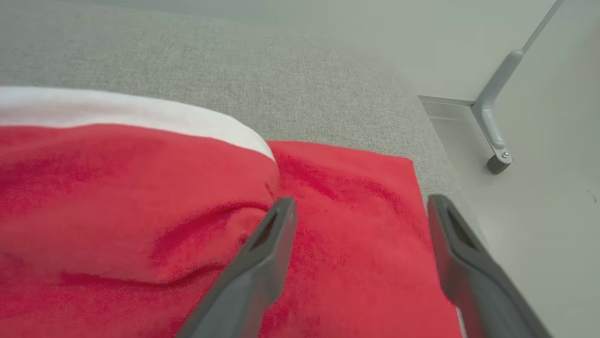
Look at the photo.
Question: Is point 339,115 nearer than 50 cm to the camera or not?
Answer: yes

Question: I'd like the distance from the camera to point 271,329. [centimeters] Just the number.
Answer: 14.0

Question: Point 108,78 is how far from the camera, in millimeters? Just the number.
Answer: 249

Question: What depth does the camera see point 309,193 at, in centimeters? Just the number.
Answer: 19.2

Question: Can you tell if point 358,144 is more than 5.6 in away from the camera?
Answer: yes

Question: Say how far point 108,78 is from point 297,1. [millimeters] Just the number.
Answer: 472

